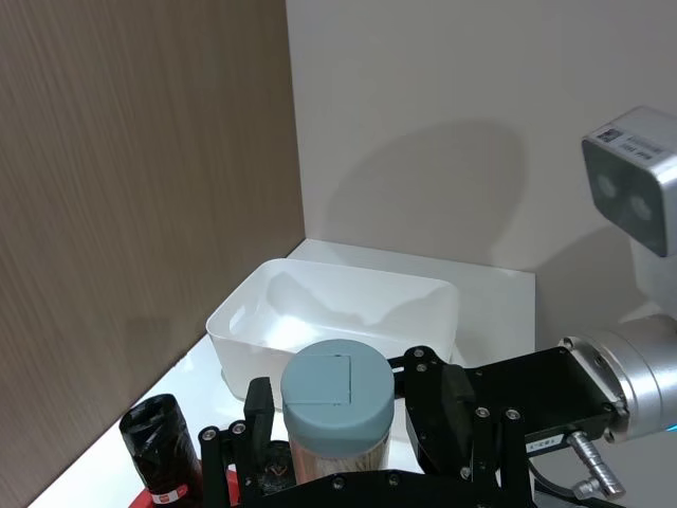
- The white box at column 235, row 345 to the surface at column 562, row 325, how far? Use cm.
- 66.3 cm.
- The surface at column 127, row 80 to the surface at column 475, row 432, how far? Use cm.
- 51.5 cm.
- The surface at column 79, row 436 to the surface at column 324, row 206, how far? Use cm.
- 59.9 cm.
- The surface at column 470, row 331 to the surface at column 632, row 463, how far? Use cm.
- 61.5 cm.
- For this image, determine the depth of the white box at column 235, row 345. Use cm.
- 49.6 cm.
- Who's farther from the camera here, the surface at column 632, row 463 or the surface at column 127, row 80?
- The surface at column 632, row 463.
